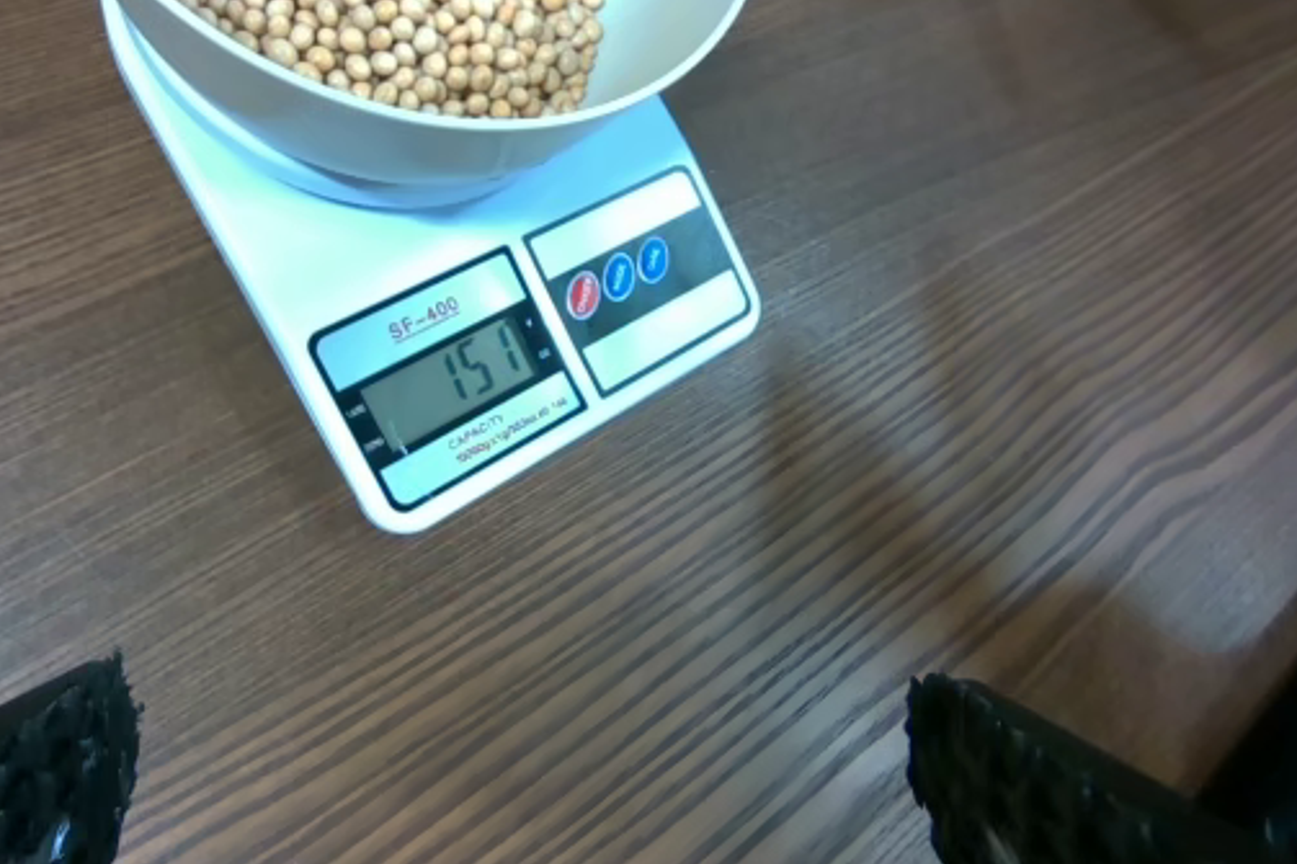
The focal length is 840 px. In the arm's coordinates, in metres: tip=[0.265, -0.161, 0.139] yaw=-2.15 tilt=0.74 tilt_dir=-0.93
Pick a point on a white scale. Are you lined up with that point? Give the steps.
White scale: at (480, 323)
Spot straight below the gripper: (378, 651)
Error right in the image ≈ 0.023 m
Error up in the image ≈ 0.094 m
Image right, in the arm's axes = (cos(yaw), sin(yaw)) = (cos(-2.15), sin(-2.15)) = (-0.547, -0.837)
Image up, in the arm's axes = (-sin(yaw), cos(yaw)) = (0.837, -0.547)
Move = error right × image right + error up × image up = 0.023 × (-0.547, -0.837) + 0.094 × (0.837, -0.547) = (0.066, -0.071) m
Goal = tip + move = (0.265, -0.161) + (0.066, -0.071) = (0.331, -0.232) m
Length of the move = √(0.066² + (-0.071)²) = 0.097 m
Lined up (within 0.02 m)? 0.097 ≥ 0.02, so no
